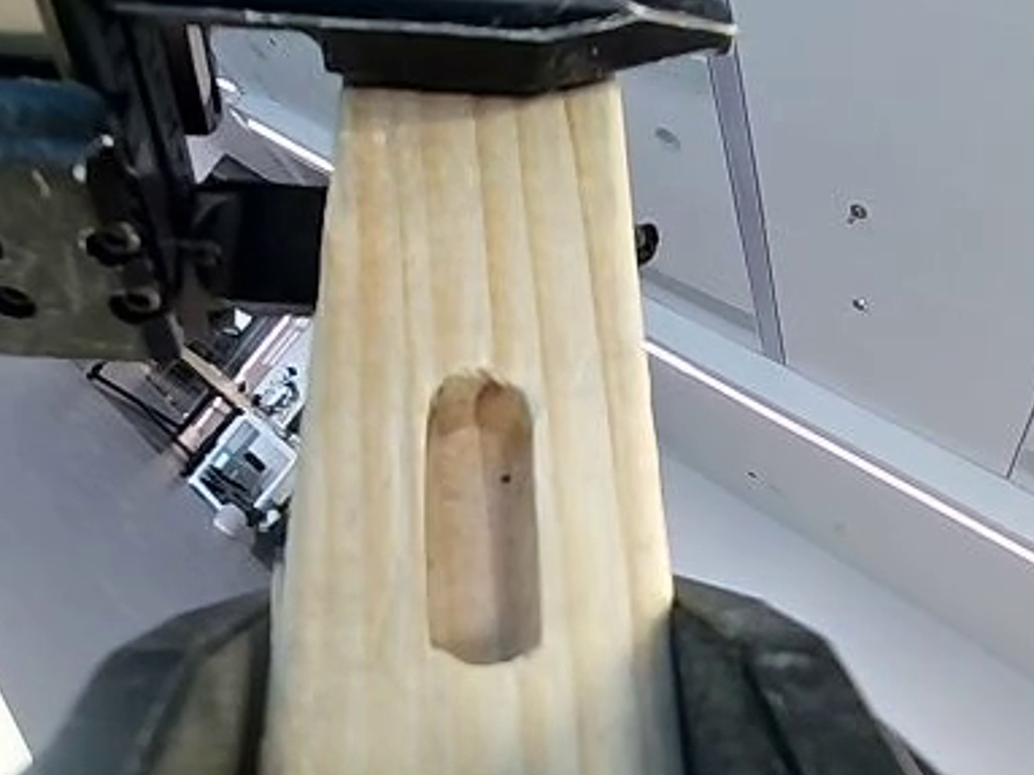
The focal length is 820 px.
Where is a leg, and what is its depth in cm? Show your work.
Position in the image: (484, 511)
Edges: (284, 588), (670, 588)
Size in pixels = 670 - 284 = 386 px
Physical size: about 4.1 cm
Depth = focal length * physical size / size in pixels = 820 * 4.1 / 386 = 8.7 cm
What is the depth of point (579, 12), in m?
0.110
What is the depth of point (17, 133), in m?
0.098
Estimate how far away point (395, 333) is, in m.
0.099
